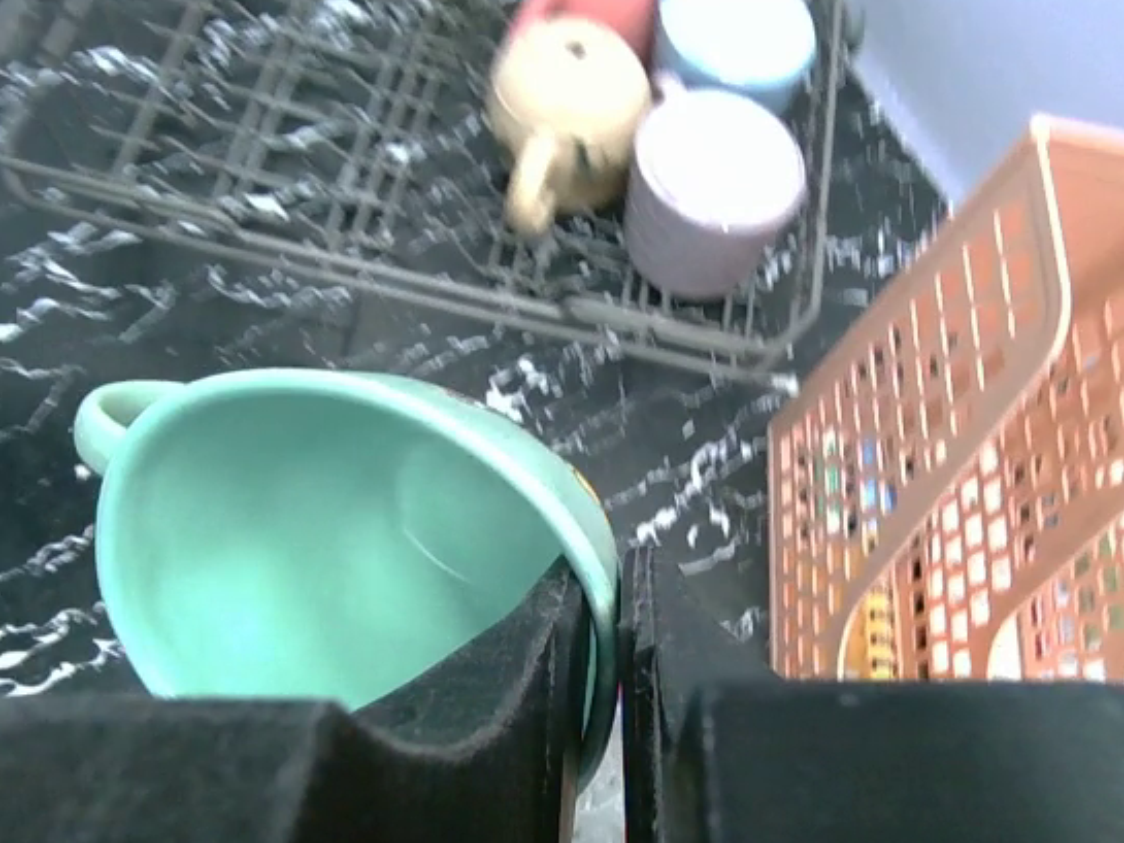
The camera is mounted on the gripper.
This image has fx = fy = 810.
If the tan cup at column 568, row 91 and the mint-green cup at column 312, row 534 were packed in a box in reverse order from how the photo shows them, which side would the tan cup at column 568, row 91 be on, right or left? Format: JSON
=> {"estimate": "left"}
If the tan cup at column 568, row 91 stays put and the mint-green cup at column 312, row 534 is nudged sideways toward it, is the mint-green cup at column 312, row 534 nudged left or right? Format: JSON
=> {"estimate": "right"}
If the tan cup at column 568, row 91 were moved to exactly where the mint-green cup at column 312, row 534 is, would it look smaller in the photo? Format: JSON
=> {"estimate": "no"}
